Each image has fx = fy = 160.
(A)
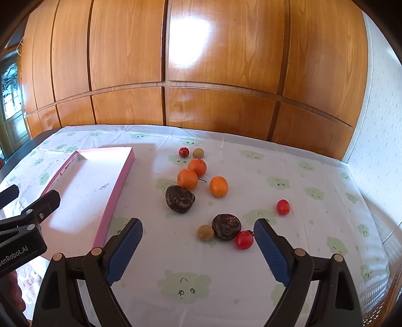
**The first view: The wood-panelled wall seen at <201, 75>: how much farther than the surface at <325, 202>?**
140 mm

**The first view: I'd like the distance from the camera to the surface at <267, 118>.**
460 mm

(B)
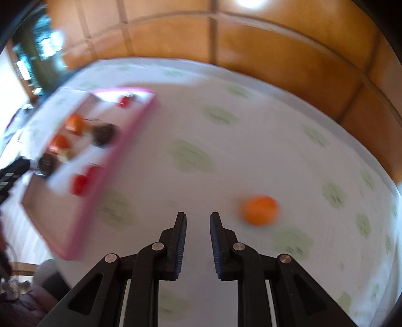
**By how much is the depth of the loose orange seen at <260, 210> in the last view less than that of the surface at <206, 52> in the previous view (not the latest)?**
213 mm

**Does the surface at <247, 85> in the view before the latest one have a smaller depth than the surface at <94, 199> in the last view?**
No

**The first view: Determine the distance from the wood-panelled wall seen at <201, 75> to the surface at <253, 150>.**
287 mm

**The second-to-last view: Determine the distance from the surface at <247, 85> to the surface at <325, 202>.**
403 mm

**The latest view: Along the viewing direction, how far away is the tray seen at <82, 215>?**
145 mm

